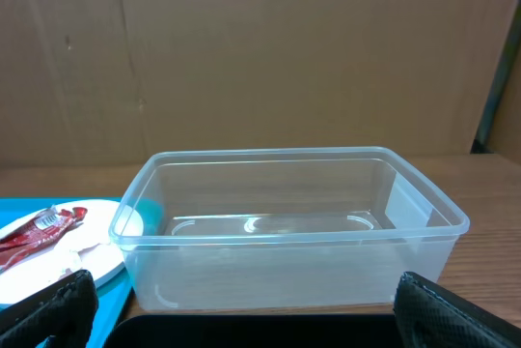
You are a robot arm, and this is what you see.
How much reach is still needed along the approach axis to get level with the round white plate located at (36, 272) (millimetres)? 196 mm
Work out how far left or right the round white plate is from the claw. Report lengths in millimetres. left: 234 mm
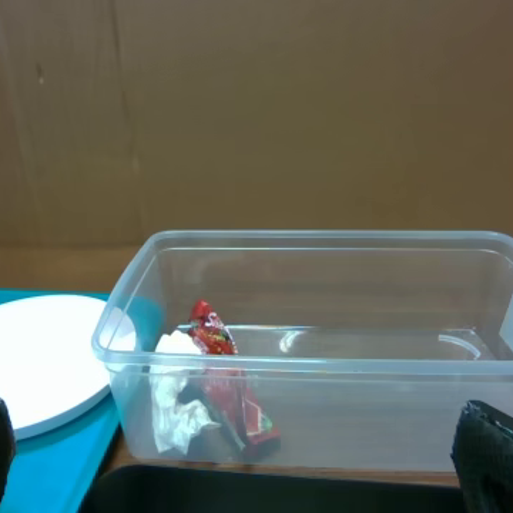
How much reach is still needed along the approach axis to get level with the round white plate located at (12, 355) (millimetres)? 263 mm
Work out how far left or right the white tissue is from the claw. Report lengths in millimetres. left: 33 mm
